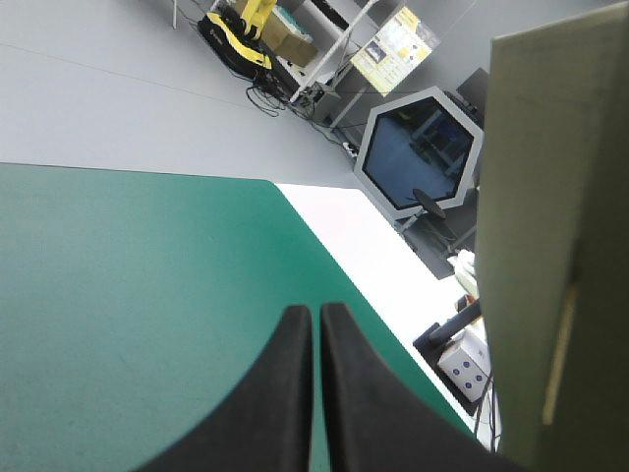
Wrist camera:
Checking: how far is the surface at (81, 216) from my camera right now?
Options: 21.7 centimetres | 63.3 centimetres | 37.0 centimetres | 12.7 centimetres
63.3 centimetres
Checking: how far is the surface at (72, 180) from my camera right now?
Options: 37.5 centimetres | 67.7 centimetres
67.7 centimetres
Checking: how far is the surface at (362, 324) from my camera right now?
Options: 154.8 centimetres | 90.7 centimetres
90.7 centimetres
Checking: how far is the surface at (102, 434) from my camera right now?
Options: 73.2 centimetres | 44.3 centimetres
44.3 centimetres
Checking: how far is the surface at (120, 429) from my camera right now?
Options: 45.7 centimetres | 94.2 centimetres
45.7 centimetres
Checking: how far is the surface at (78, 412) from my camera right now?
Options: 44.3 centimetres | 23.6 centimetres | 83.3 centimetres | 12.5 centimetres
44.3 centimetres
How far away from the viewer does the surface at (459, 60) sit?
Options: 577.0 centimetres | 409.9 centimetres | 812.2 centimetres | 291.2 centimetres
409.9 centimetres
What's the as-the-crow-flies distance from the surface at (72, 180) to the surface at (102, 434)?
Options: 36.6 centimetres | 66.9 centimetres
36.6 centimetres
